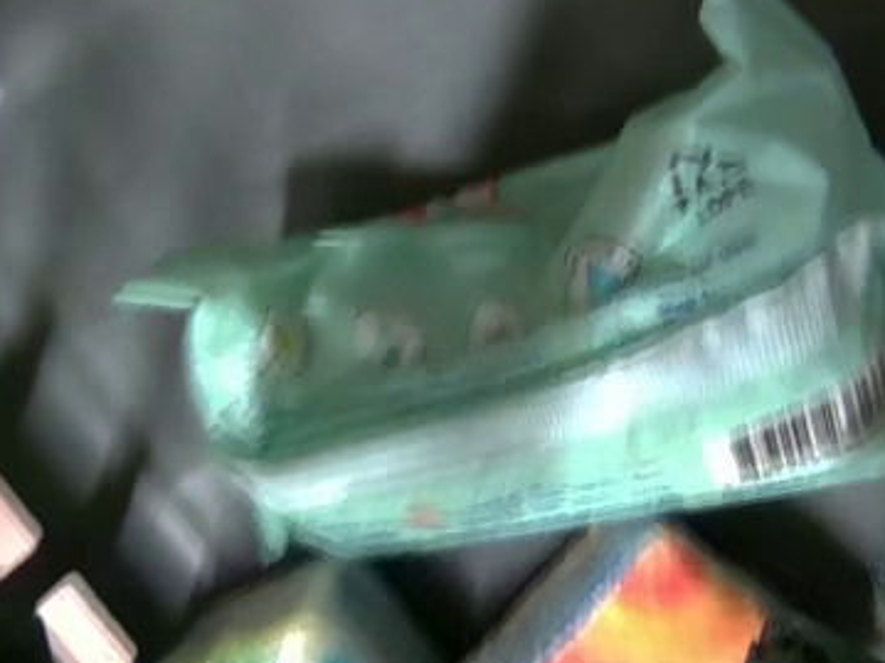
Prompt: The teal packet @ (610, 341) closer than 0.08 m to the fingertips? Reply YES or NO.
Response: YES.

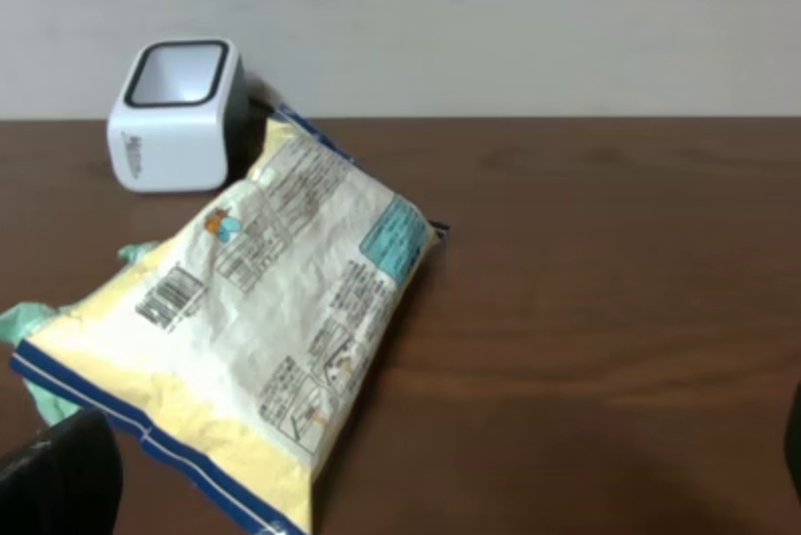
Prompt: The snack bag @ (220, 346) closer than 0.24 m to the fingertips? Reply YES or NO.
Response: YES.

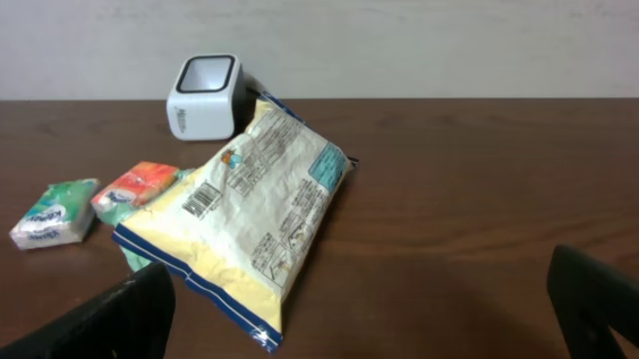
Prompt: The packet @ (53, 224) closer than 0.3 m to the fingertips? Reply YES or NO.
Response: NO.

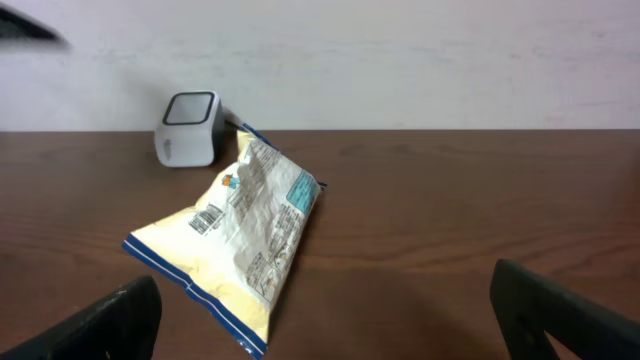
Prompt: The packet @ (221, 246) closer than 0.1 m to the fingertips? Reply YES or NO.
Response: NO.

